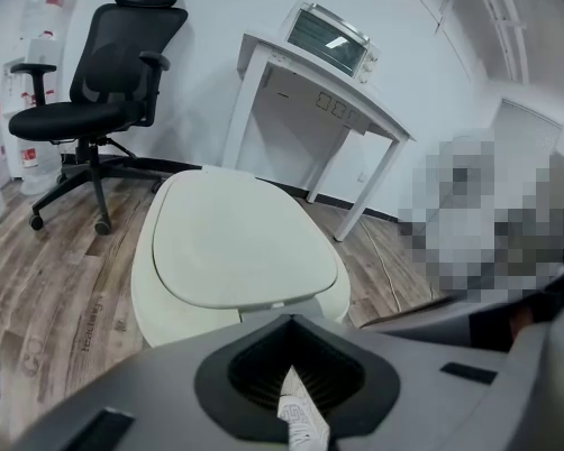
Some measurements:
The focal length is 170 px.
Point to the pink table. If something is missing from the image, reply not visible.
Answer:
not visible
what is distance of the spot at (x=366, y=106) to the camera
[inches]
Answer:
22 inches
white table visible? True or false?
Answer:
true
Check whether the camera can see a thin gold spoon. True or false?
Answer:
false
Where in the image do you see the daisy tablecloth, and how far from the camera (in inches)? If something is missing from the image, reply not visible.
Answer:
not visible
